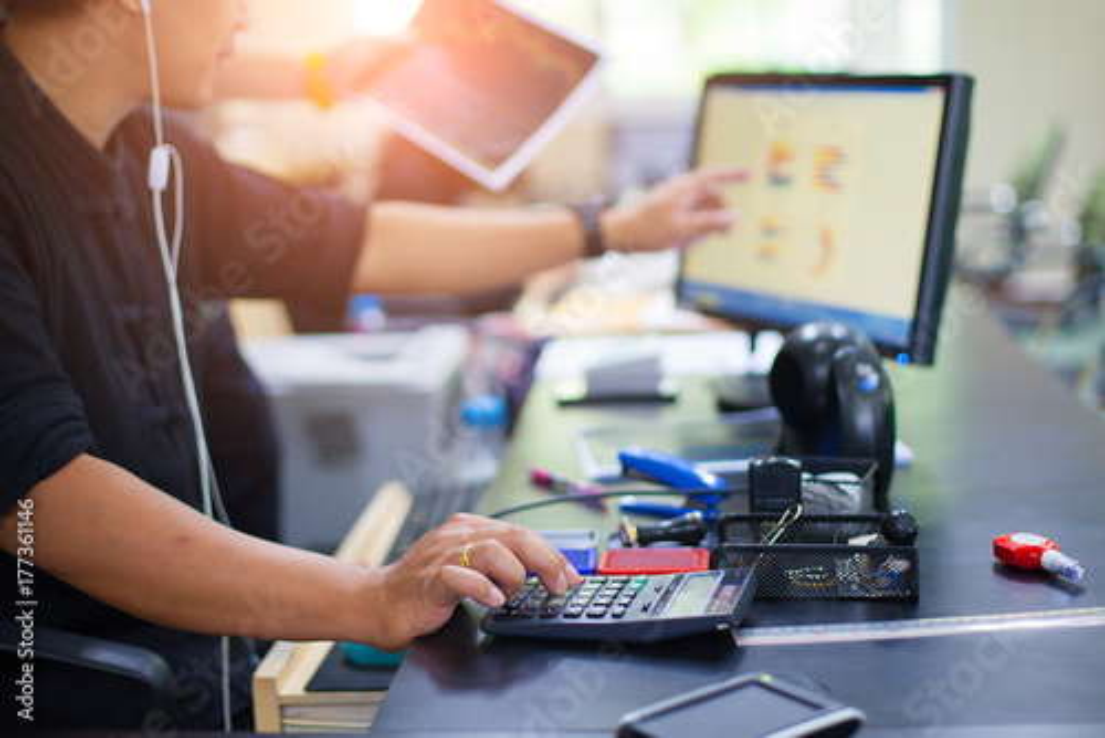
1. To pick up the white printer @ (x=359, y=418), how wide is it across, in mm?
400
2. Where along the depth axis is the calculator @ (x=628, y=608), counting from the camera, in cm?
114.7
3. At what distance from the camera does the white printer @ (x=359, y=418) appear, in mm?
2354
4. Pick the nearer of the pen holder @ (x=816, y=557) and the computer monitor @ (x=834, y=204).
pen holder
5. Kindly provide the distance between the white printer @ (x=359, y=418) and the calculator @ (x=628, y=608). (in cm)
125.7
